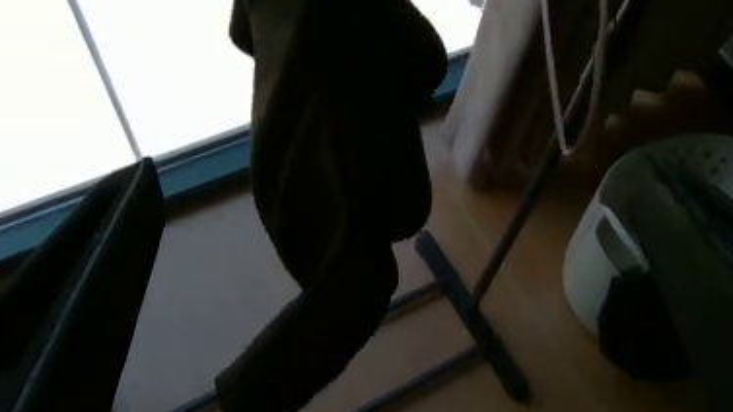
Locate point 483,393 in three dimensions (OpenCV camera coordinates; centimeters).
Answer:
(23.2, 37.6, 128.2)

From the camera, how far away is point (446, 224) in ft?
4.778

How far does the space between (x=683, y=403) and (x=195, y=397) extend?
0.985 metres

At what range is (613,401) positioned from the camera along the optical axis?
129.6 centimetres

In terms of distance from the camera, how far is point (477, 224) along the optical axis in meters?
1.464

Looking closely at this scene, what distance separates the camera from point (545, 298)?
1.391 meters

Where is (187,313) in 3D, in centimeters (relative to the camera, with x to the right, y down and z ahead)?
(-37.1, 22.2, 131.1)

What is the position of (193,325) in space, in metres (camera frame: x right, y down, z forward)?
(-0.356, 0.244, 1.299)

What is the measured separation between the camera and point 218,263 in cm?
136.8

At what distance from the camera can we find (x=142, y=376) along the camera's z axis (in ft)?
4.079

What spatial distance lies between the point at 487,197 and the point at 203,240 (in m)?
0.656

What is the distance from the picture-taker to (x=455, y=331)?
4.394 feet

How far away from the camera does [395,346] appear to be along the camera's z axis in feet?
4.304

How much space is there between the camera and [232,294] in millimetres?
1337
